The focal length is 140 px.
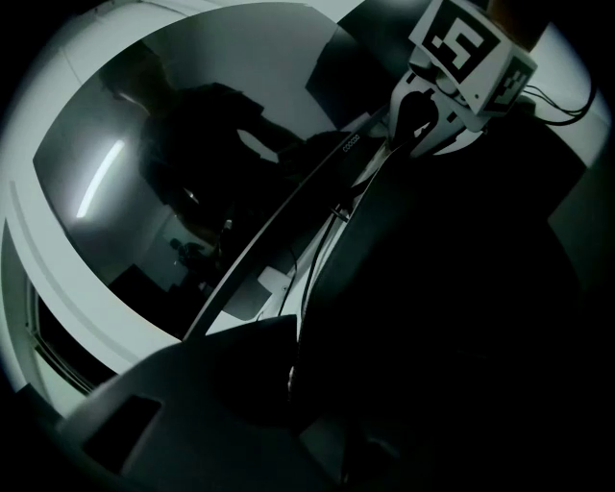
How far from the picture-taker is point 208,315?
0.119m

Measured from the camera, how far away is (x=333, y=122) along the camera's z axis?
15.5 centimetres

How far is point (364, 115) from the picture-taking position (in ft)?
0.583

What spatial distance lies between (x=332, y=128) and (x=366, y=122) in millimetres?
78

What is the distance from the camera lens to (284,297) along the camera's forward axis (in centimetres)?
25.1

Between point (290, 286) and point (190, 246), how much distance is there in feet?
0.595

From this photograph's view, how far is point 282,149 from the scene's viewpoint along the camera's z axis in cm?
13.4

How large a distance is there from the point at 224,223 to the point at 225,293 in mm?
68

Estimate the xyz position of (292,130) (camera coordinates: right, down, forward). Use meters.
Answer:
(-0.018, -0.127, 0.134)

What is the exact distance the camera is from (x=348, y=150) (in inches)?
6.71

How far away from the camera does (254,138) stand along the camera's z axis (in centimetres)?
11.9

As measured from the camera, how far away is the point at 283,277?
0.258m

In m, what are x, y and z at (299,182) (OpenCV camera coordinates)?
(-0.010, -0.067, 0.146)
